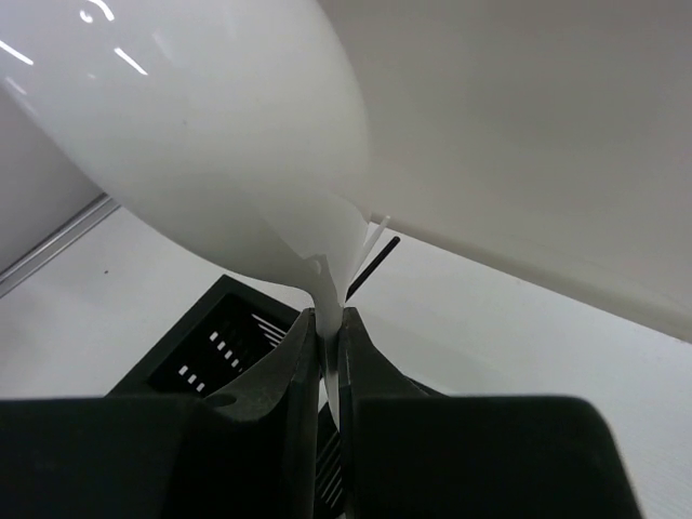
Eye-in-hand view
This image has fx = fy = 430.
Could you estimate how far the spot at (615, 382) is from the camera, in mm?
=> 329
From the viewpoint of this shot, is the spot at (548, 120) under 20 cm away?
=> no
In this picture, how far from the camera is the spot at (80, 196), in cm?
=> 69.5
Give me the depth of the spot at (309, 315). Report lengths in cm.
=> 13.5
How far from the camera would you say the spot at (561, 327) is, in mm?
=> 367
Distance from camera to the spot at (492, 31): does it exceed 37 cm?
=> no
